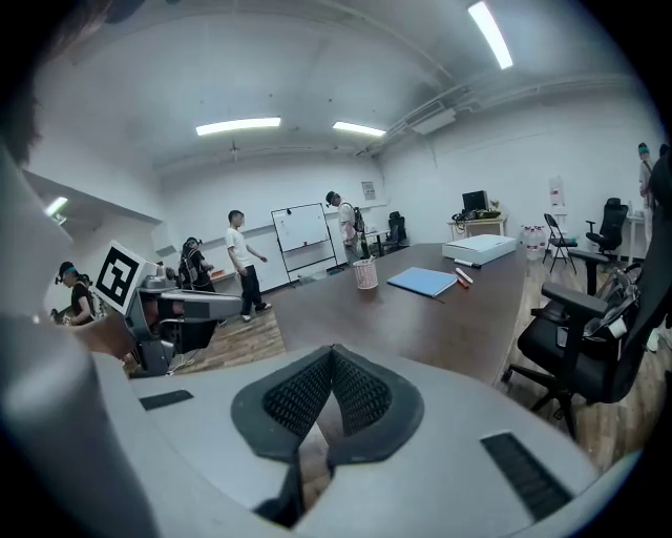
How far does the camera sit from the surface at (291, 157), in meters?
Close to 3.38 meters.
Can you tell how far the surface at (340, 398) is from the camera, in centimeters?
It's about 9 centimeters away.
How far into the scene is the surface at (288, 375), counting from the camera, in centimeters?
7 centimeters from the camera.
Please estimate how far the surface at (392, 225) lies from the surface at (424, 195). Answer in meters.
About 1.26 meters apart.
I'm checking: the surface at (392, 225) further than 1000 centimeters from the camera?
Nope
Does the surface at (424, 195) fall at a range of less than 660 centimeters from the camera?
Yep
